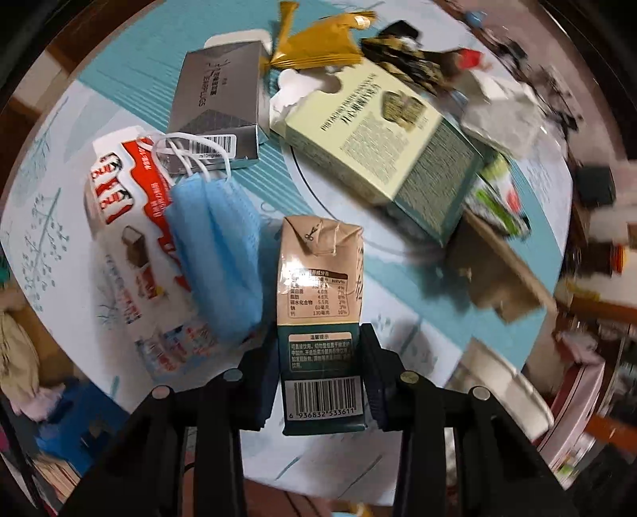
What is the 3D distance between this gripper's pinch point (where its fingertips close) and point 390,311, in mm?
58

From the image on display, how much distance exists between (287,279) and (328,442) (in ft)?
0.473

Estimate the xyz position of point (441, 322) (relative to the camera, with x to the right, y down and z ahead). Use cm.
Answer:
(9.7, 4.2, 17.2)

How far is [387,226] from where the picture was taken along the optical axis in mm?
154

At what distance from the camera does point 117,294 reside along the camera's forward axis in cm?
12.0

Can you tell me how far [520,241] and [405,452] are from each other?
0.826 ft

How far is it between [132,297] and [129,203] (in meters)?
0.060

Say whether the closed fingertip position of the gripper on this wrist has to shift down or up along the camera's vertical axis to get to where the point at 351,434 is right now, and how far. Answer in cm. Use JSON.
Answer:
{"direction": "down", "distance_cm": 9.8}

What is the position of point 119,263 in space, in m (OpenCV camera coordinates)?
(-0.128, -0.004, 0.120)

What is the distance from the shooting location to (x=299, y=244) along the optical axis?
10.9cm

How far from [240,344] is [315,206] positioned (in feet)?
0.311

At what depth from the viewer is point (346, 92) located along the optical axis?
0.366 ft

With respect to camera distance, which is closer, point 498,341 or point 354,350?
point 354,350

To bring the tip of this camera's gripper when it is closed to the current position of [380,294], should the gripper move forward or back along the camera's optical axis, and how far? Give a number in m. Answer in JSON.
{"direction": "forward", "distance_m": 0.027}

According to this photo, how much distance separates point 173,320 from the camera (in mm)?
130

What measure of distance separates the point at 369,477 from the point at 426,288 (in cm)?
19.4

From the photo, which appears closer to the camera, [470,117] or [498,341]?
[470,117]

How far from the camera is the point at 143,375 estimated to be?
0.416ft

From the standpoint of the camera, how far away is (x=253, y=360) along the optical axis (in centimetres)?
8.8

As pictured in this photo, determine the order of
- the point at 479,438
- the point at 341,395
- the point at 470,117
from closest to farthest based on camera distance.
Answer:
the point at 479,438 < the point at 341,395 < the point at 470,117

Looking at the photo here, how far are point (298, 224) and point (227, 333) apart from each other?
0.067 m

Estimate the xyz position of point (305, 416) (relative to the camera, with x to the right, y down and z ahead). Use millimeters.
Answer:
(-5, 64, 93)

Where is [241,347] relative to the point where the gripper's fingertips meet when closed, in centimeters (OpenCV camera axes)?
(-4.7, 1.4, 1.0)

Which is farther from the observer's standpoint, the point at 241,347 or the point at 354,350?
the point at 241,347

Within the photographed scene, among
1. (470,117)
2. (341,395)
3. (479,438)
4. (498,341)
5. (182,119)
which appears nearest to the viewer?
(479,438)

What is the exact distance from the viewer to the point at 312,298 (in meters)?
0.109

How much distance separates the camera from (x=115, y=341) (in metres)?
0.121
